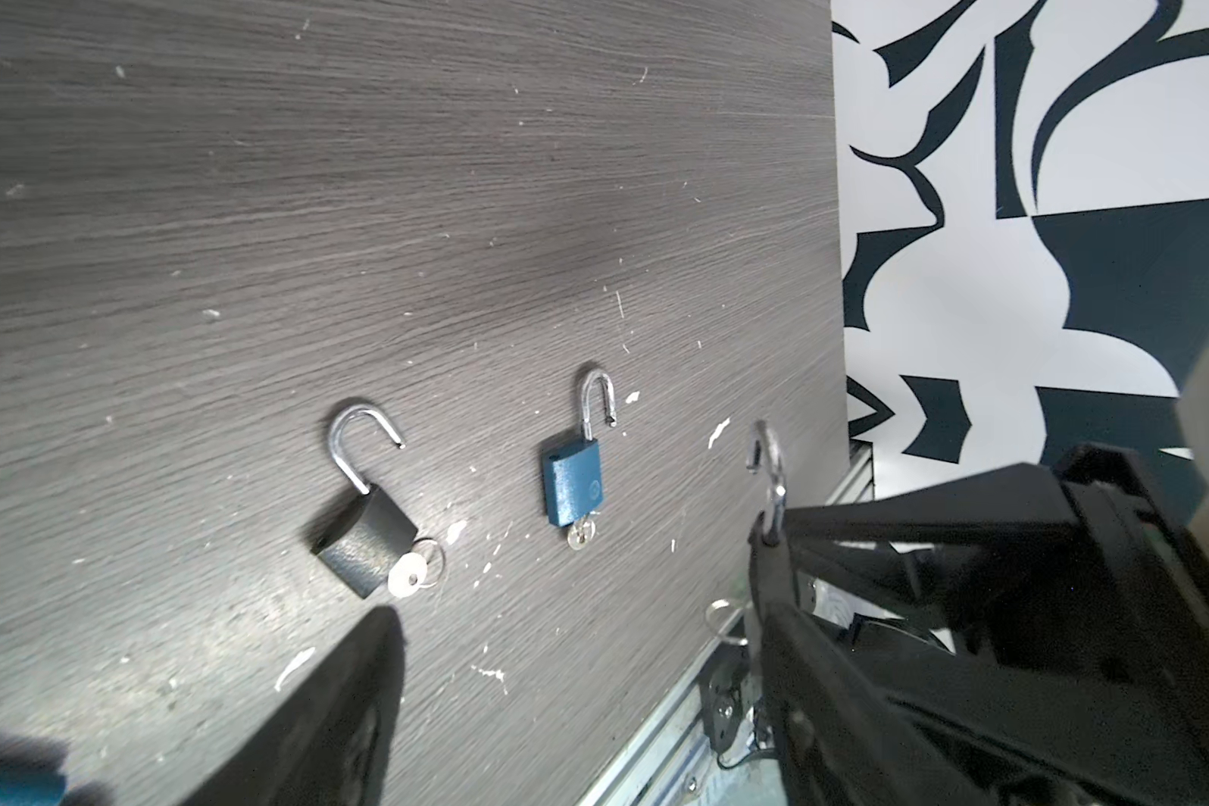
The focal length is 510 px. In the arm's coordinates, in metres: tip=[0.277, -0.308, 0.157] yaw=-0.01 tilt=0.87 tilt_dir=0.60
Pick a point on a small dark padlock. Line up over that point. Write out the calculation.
Small dark padlock: pixel (369, 538)
Where the gripper would land: (311, 487)
Gap right in the picture ~ 0.018 m
Gap up in the picture ~ -0.020 m
Picture right, in the arm's axes = (cos(yaw), sin(yaw)) = (cos(-0.01), sin(-0.01)) = (1.000, -0.010)
Picture up, in the arm's axes = (-sin(yaw), cos(yaw)) = (0.010, 1.000)
Move = gap right * picture right + gap up * picture up = 0.018 * (1.000, -0.010) + (-0.020) * (0.010, 1.000) = (0.018, -0.020) m
Target = tip + move = (0.277, -0.308) + (0.018, -0.020) = (0.295, -0.328) m
Distance to move = sqrt(0.018**2 + (-0.020)**2) = 0.027 m
Lined up before the move (within 0.02 m)? 0.027 >= 0.02, so no
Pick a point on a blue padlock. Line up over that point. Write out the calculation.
Blue padlock: pixel (570, 463)
Where the gripper would land: (311, 487)
Gap right in the picture ~ 0.125 m
Gap up in the picture ~ -0.008 m (as if seen from straight overhead; perspective puts the point's pixel above the landing spot)
Picture right, in the arm's axes = (cos(yaw), sin(yaw)) = (cos(-0.01), sin(-0.01)) = (1.000, -0.010)
Picture up, in the arm's axes = (-sin(yaw), cos(yaw)) = (0.010, 1.000)
Move = gap right * picture right + gap up * picture up = 0.125 * (1.000, -0.010) + (-0.008) * (0.010, 1.000) = (0.125, -0.009) m
Target = tip + move = (0.277, -0.308) + (0.125, -0.009) = (0.402, -0.317) m
Distance to move = sqrt(0.125**2 + (-0.009)**2) = 0.125 m
Lined up before the move (within 0.02 m)? 0.125 >= 0.02, so no
